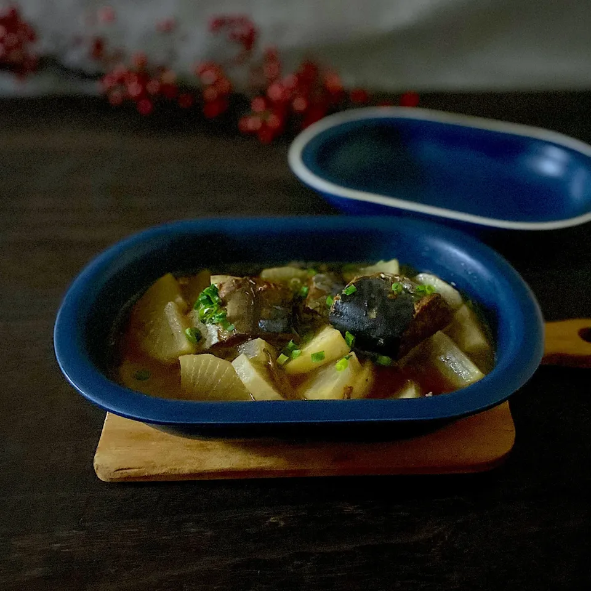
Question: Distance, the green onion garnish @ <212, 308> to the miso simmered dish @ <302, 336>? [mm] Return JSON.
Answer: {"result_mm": 47}

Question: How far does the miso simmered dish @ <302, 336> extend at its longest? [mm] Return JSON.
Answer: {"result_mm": 180}

